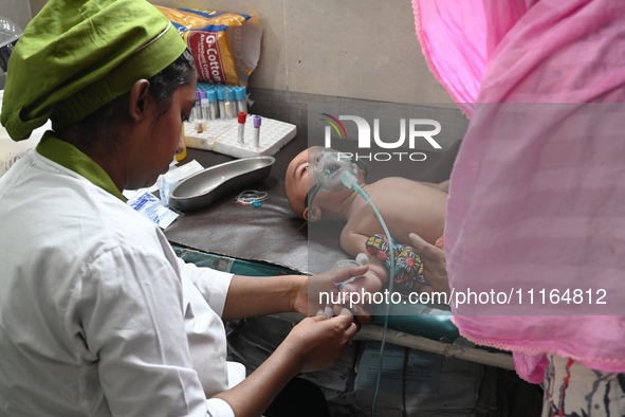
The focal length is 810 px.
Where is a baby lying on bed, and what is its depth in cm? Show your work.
Pixel: (367, 227)
Opposite edges: (285, 178), (441, 246)
Apparent span = sqrt((441 - 285)**2 + (246 - 178)**2) = 170 px
Physical span ~ 28.2 cm
Distance from the camera = focal length * physical span / apparent span = 810 * 28.2 / 170 = 134.4 cm
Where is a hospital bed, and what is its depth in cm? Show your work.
Pixel: (298, 254)
Opposite edges: (187, 213), (511, 368)
Apparent span = sqrt((511 - 187)**2 + (368 - 213)**2) = 359 px
Physical span ~ 62.7 cm
Distance from the camera = focal length * physical span / apparent span = 810 * 62.7 / 359 = 141.5 cm
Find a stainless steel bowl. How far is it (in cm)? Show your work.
Pixel: (219, 182)
Opposite edges: (169, 201), (275, 160)
Apparent span = sqrt((275 - 169)**2 + (201 - 160)**2) = 114 px
Physical span ~ 22.2 cm
Distance from the camera = focal length * physical span / apparent span = 810 * 22.2 / 114 = 157.7 cm
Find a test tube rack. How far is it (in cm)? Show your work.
Pixel: (231, 133)
Opposite edges: (185, 137), (294, 137)
Apparent span = 294 - 185 = 109 px
Physical span ~ 23.8 cm
Distance from the camera = focal length * physical span / apparent span = 810 * 23.8 / 109 = 176.9 cm
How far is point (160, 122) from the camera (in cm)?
104.2
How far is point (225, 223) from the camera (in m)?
1.477
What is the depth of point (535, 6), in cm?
83.7
